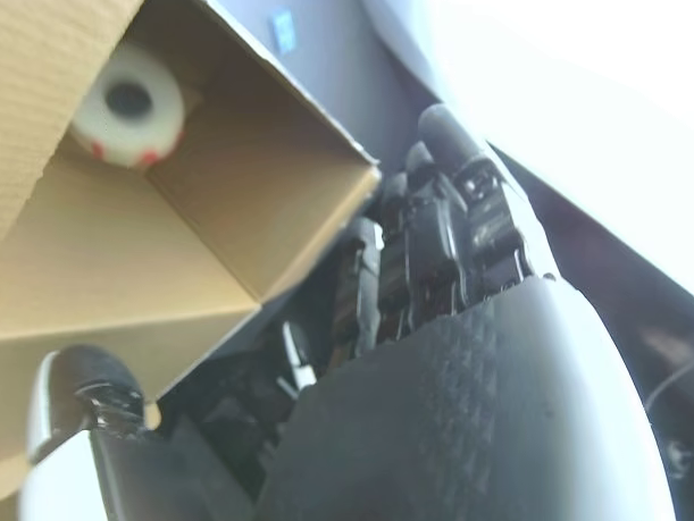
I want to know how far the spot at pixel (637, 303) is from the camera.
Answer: 37.2 centimeters.
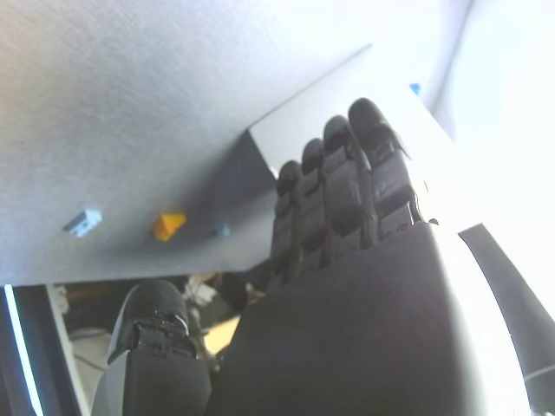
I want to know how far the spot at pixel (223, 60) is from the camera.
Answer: 20.2 centimeters.
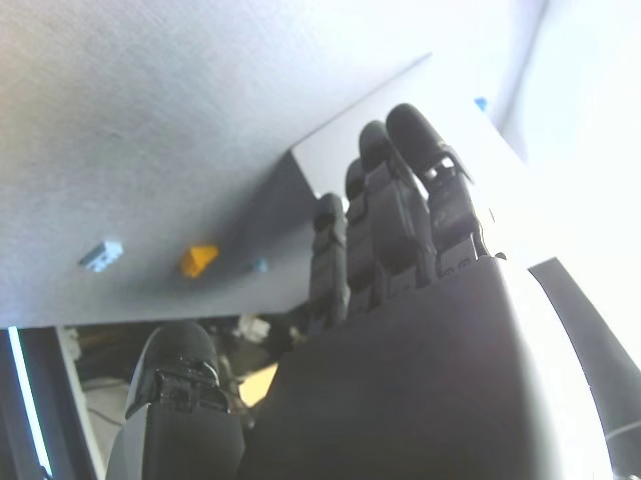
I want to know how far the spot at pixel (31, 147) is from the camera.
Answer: 17.7 centimeters.
